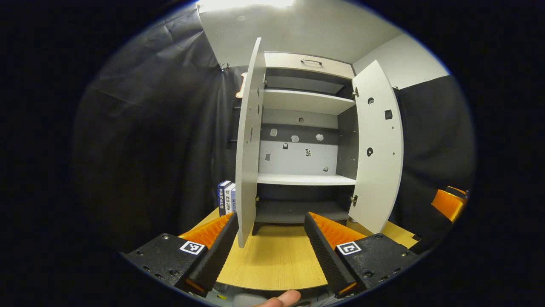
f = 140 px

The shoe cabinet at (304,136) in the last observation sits 810 mm from the camera.
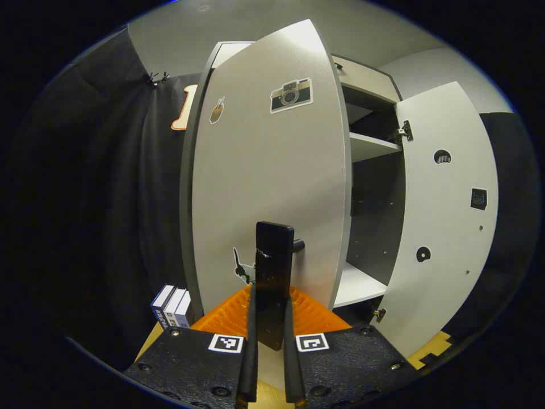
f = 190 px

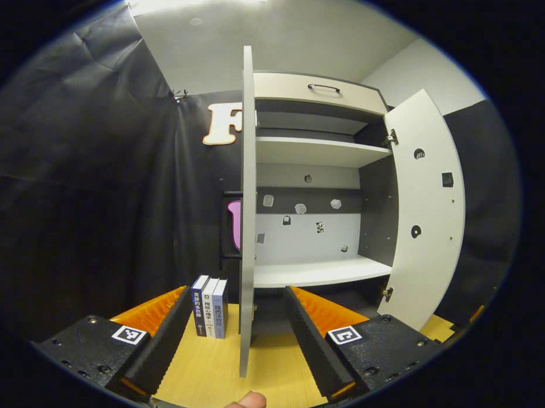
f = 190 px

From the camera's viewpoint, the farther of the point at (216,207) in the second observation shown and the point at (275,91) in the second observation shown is the point at (216,207) in the second observation shown.
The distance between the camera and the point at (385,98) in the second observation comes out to 326 mm.
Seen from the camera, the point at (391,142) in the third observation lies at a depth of 506 mm.
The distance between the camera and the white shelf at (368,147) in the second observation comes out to 401 mm.
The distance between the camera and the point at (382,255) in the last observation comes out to 587 mm.
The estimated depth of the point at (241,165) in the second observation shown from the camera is 184 mm.
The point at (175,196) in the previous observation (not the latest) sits 669 mm from the camera.
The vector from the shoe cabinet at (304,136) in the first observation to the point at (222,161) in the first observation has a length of 613 mm.
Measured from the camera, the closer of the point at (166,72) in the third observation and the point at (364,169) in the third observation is the point at (364,169) in the third observation.
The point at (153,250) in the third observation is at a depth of 634 mm.
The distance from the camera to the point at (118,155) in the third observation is 397 mm.
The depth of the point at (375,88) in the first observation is 353 mm.
